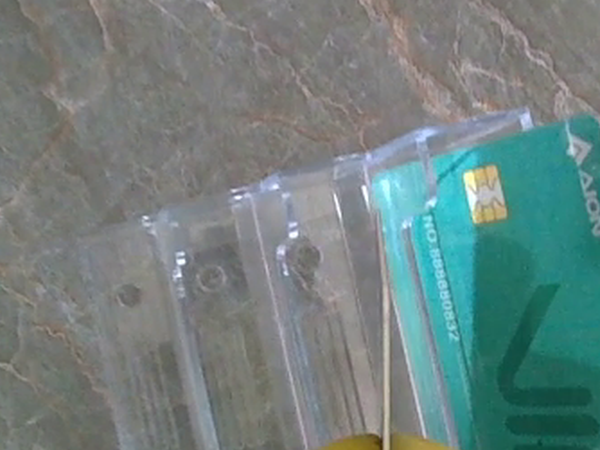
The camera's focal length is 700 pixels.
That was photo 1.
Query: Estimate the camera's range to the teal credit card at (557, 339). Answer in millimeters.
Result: The depth is 129 mm.
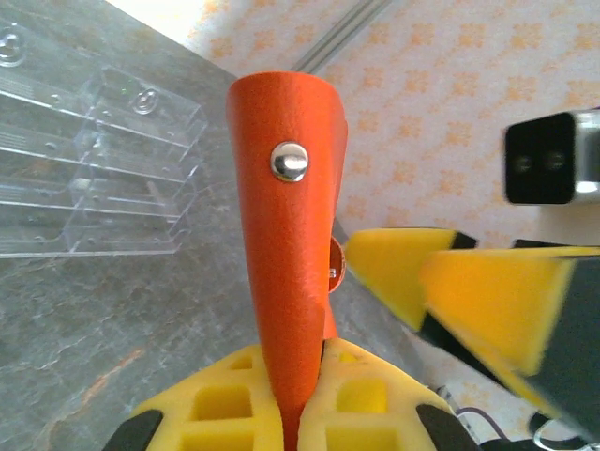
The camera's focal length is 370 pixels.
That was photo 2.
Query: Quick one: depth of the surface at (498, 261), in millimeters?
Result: It's 105 mm away.
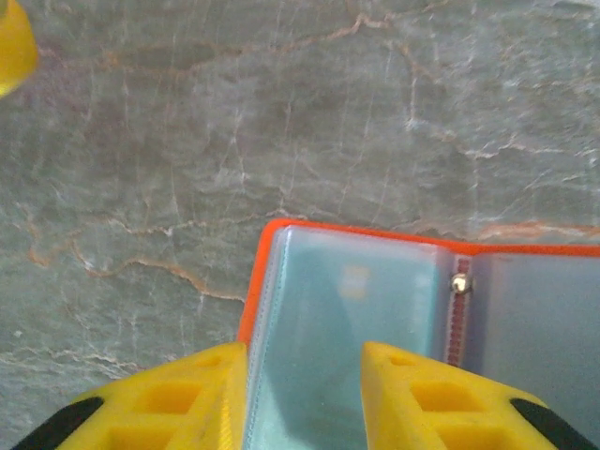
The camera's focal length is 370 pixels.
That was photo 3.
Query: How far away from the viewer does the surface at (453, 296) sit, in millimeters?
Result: About 124 mm.
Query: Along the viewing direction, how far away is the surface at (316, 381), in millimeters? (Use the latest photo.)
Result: The depth is 122 mm.
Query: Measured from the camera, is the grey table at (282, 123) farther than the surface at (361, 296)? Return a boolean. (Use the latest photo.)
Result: true
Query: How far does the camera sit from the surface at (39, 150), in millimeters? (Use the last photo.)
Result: Depth: 178 mm.
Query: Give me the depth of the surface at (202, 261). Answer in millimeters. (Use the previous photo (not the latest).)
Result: Looks like 374 mm.
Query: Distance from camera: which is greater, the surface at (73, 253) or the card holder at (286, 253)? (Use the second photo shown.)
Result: The surface at (73, 253) is further away.
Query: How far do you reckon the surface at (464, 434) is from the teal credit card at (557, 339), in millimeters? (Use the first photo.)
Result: It's about 33 mm.
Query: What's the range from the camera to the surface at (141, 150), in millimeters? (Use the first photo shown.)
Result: Looks like 220 mm.
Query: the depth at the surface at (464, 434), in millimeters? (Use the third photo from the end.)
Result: Roughly 148 mm from the viewpoint.
